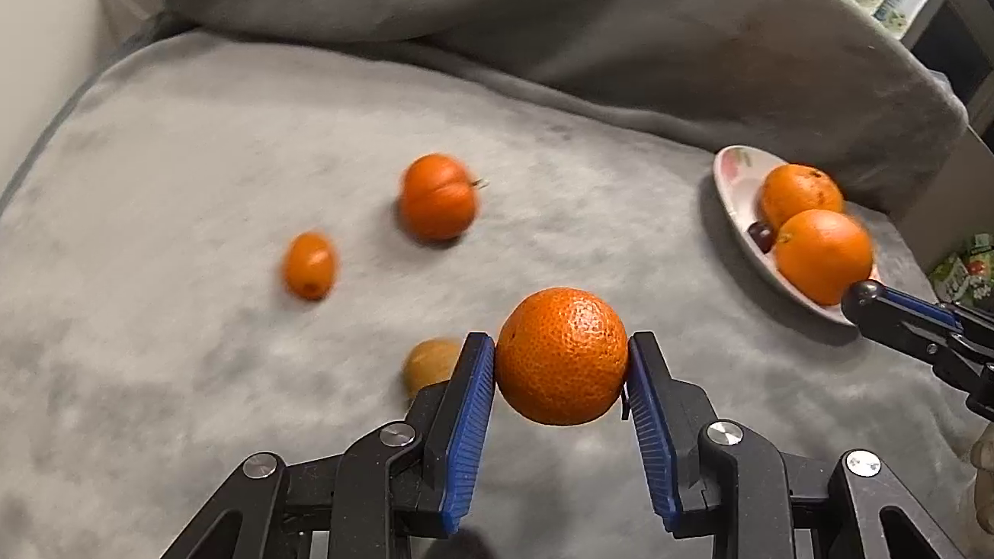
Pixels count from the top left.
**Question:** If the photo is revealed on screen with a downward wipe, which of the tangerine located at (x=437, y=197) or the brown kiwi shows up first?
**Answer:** the tangerine

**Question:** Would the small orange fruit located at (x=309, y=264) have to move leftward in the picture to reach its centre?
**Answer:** no

